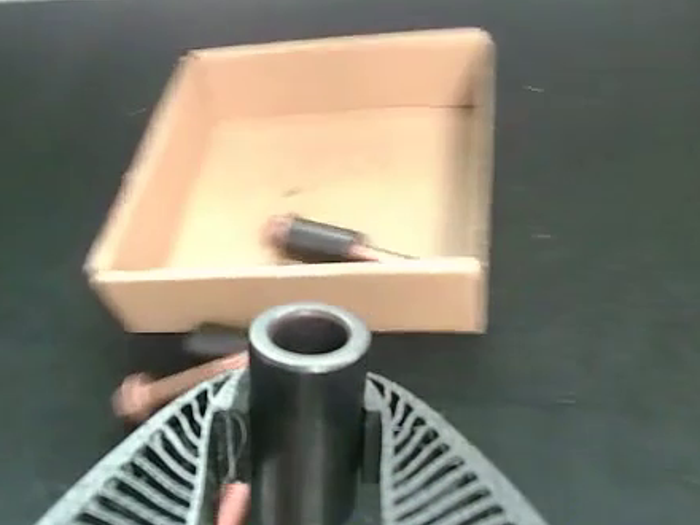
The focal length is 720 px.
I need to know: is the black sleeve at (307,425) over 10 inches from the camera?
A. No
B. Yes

A

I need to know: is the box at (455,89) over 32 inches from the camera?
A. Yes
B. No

B

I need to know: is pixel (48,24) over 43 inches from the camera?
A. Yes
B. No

B

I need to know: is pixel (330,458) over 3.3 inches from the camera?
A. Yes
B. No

A

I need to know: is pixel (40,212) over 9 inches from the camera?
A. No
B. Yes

B

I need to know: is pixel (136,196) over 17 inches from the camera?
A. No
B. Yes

A

